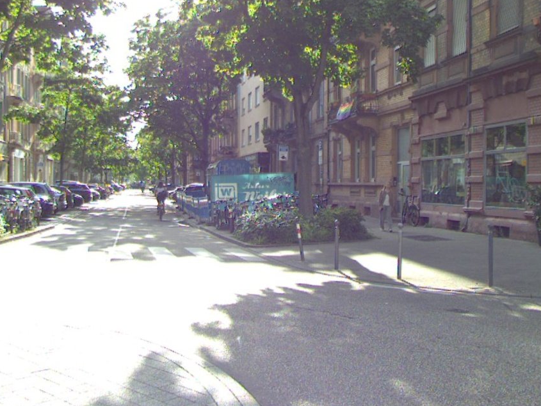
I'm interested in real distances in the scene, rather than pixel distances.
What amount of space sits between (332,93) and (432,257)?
20.6 m

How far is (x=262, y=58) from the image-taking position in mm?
17932

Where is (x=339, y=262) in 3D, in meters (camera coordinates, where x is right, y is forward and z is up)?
(1.34, 12.58, -1.13)

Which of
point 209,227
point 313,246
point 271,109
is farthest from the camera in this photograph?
point 271,109

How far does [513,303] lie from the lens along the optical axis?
8424 mm

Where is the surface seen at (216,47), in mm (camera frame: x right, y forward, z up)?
(-1656, 19110, 4578)

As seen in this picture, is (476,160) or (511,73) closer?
(511,73)

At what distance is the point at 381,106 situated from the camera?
2569 centimetres

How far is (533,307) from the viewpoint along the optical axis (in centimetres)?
815

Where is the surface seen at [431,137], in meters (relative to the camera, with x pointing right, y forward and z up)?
(5.50, 22.01, 2.18)

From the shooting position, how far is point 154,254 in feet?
43.6

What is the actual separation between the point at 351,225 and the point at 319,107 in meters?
16.8

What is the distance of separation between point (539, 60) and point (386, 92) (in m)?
10.0

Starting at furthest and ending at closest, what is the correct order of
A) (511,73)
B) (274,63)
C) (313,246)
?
(274,63), (511,73), (313,246)

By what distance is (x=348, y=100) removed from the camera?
3000cm

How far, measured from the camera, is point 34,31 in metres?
18.3

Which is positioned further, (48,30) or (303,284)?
(48,30)

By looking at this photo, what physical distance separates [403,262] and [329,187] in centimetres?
2080

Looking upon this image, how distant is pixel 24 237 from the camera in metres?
17.2

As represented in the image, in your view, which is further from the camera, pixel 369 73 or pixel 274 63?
pixel 369 73

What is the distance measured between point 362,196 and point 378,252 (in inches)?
563

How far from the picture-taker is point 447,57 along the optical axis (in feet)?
67.2

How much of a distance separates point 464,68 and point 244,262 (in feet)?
35.0
